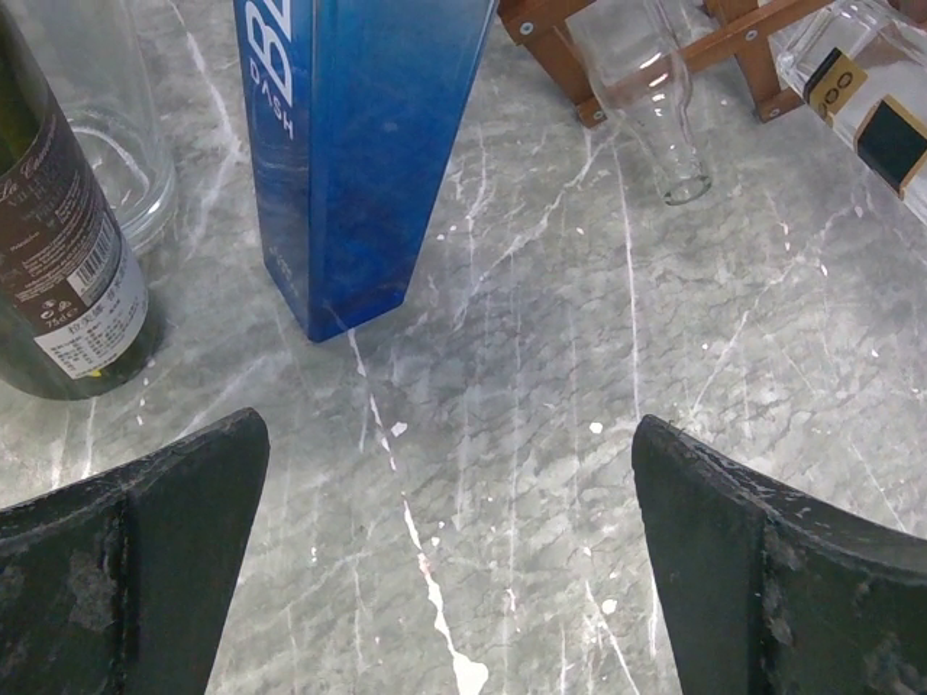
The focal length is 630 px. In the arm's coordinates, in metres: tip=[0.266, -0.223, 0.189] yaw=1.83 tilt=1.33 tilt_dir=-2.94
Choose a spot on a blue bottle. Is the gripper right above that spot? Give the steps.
Blue bottle: pixel (358, 65)
Going straight down, the gripper lands at: (364, 535)
Offset right in the image ~ -0.032 m
Offset up in the image ~ 0.098 m
Image right, in the arm's axes = (cos(yaw), sin(yaw)) = (cos(1.83), sin(1.83)) = (-0.256, 0.967)
Image up, in the arm's axes = (-sin(yaw), cos(yaw)) = (-0.967, -0.256)
Move = offset right * image right + offset up * image up = -0.032 * (-0.256, 0.967) + 0.098 * (-0.967, -0.256) = (-0.087, -0.056) m
Goal = tip + move = (0.266, -0.223) + (-0.087, -0.056) = (0.179, -0.279) m
Length of the move = sqrt((-0.087)**2 + (-0.056)**2) = 0.103 m
Lined up (within 0.02 m)? 0.103 >= 0.02, so no
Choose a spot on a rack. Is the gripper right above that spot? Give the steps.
Rack: pixel (549, 42)
Going straight down, the gripper lands at: (364, 535)
Offset right in the image ~ 0.079 m
Offset up in the image ~ 0.284 m
Image right, in the arm's axes = (cos(yaw), sin(yaw)) = (cos(1.83), sin(1.83)) = (-0.256, 0.967)
Image up, in the arm's axes = (-sin(yaw), cos(yaw)) = (-0.967, -0.256)
Move = offset right * image right + offset up * image up = 0.079 * (-0.256, 0.967) + 0.284 * (-0.967, -0.256) = (-0.295, 0.004) m
Goal = tip + move = (0.266, -0.223) + (-0.295, 0.004) = (-0.029, -0.219) m
Length of the move = sqrt((-0.295)**2 + 0.004**2) = 0.295 m
Lined up (within 0.02 m)? 0.295 >= 0.02, so no
